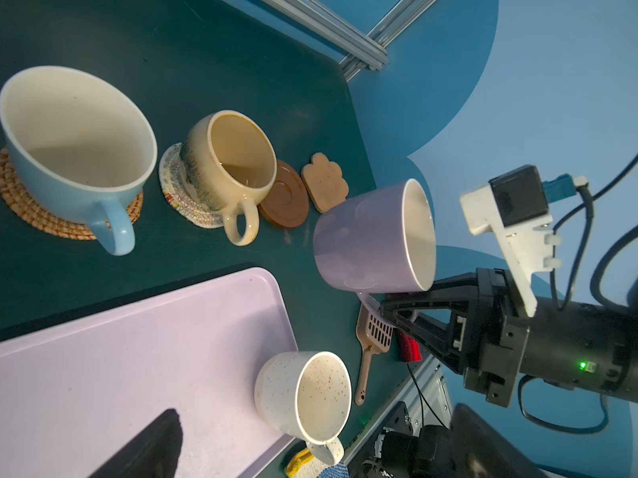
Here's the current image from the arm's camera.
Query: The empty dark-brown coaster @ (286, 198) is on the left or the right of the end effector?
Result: left
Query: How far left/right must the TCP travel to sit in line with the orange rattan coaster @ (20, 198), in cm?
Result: left by 25.1 cm
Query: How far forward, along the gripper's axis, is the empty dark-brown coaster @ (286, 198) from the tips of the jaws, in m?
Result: 0.374 m
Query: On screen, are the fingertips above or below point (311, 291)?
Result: below
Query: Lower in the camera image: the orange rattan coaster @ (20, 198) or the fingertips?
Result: the fingertips
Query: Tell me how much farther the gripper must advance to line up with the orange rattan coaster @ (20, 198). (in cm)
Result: 17.1 cm
